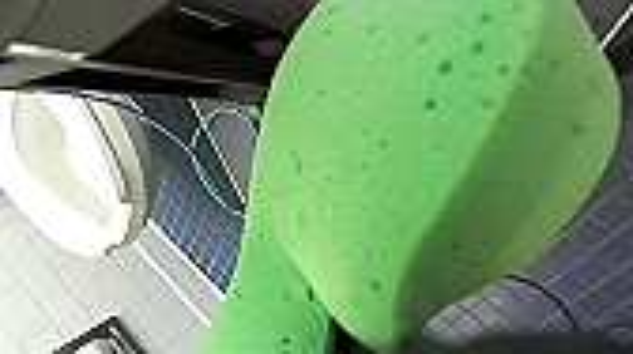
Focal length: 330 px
(1) So how far away from us is pixel <205, 242> in this picture? (in mm)
Solution: Its depth is about 1071 millimeters.
(2) Does pixel <20, 295> lie farther from the camera than pixel <205, 276>? (Y/N)
Solution: N
(3) Guess how far pixel <84, 280> is from the lens. (in mm)
Solution: Roughly 964 millimeters.
(4) how much farther is pixel <24, 182> compared to pixel <555, 318>
(in mm)
Solution: Around 99 millimeters, I think.
(5) From this vantage point, how far off is pixel <96, 231>? (in mm)
Solution: I'd say 640 millimeters.
(6) Estimate the distance that separates pixel <555, 318> and pixel <205, 276>. (in mm)
Solution: That's roughly 958 millimeters.
(7) How much distance lies between pixel <205, 242> and pixel <84, 280>, point to point? (in mm)
Solution: It comes to 353 millimeters.
